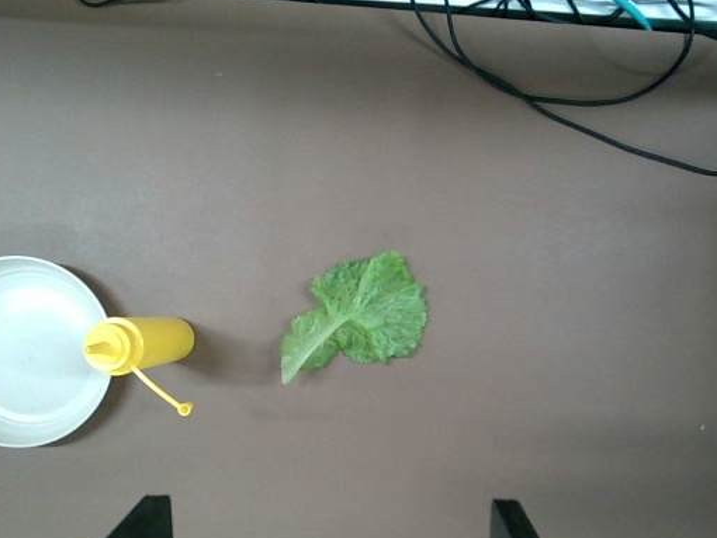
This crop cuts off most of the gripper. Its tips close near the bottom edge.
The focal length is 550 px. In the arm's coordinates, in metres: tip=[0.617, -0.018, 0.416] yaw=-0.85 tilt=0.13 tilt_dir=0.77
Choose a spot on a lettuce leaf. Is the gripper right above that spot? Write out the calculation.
Lettuce leaf: pixel (370, 318)
Going straight down, the gripper lands at: (361, 376)
Error right in the picture ≈ 0.011 m
Error up in the picture ≈ 0.062 m
Picture right, in the arm's axes = (cos(yaw), sin(yaw)) = (cos(-0.85), sin(-0.85)) = (0.660, -0.751)
Picture up, in the arm's axes = (-sin(yaw), cos(yaw)) = (0.751, 0.660)
Move = error right × picture right + error up × picture up = 0.011 × (0.660, -0.751) + 0.062 × (0.751, 0.660) = (0.054, 0.033) m
New position = tip + move = (0.617, -0.018) + (0.054, 0.033) = (0.671, 0.015) m
Distance to move = √(0.054² + 0.033²) = 0.063 m
Lined up (within 0.02 m)? 0.063 ≥ 0.02, so no
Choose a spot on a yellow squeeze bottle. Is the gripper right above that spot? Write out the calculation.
Yellow squeeze bottle: pixel (123, 346)
Going straight down, the gripper lands at: (361, 376)
Error right in the picture ≈ -0.185 m
Error up in the picture ≈ 0.040 m
Picture right, in the arm's axes = (cos(yaw), sin(yaw)) = (cos(-0.85), sin(-0.85)) = (0.660, -0.751)
Picture up, in the arm's axes = (-sin(yaw), cos(yaw)) = (0.751, 0.660)
Move = error right × picture right + error up × picture up = -0.185 × (0.660, -0.751) + 0.040 × (0.751, 0.660) = (-0.092, 0.165) m
New position = tip + move = (0.617, -0.018) + (-0.092, 0.165) = (0.525, 0.147) m
Distance to move = √((-0.092)² + 0.165²) = 0.189 m
Lined up (within 0.02 m)? 0.189 ≥ 0.02, so no
